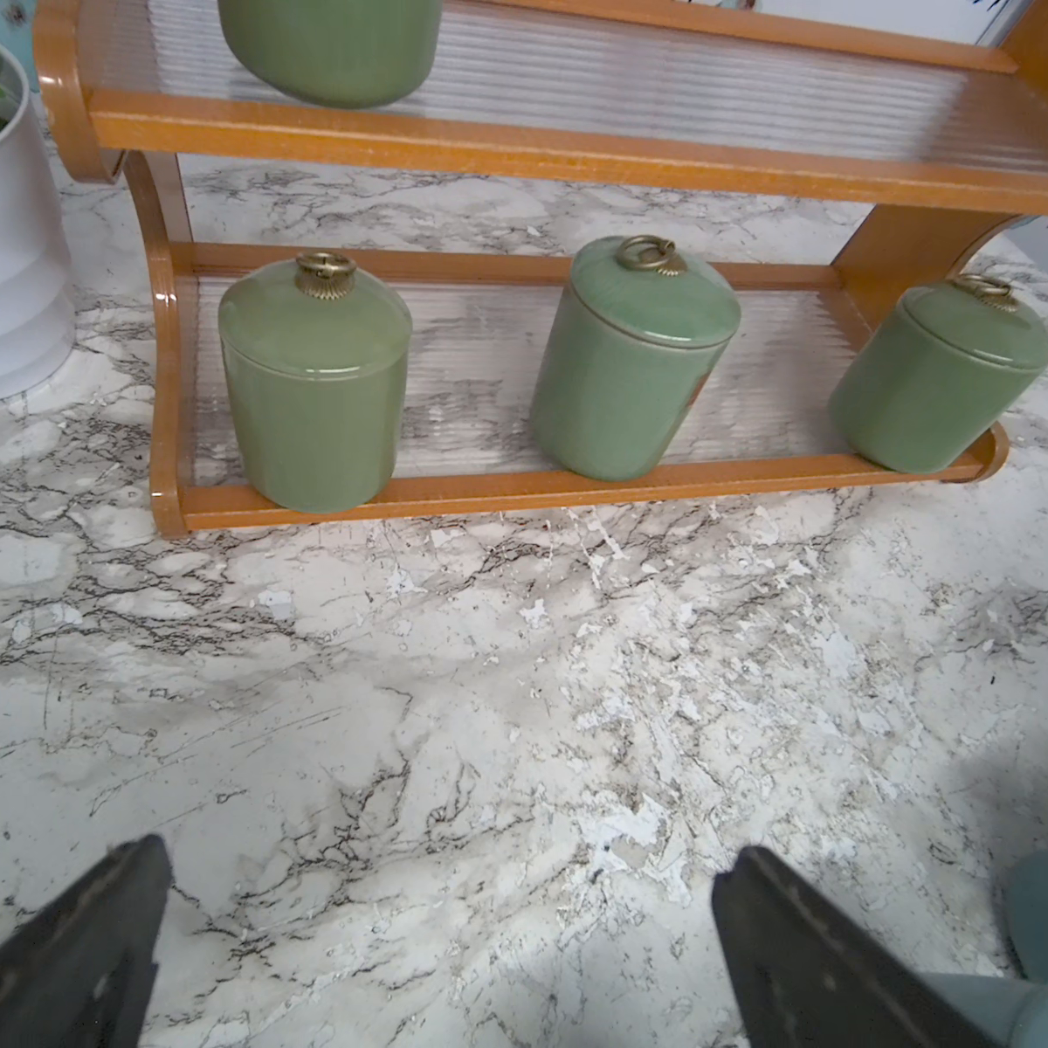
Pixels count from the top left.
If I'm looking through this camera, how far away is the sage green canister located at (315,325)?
approx. 0.218 m

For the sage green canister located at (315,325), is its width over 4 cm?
yes

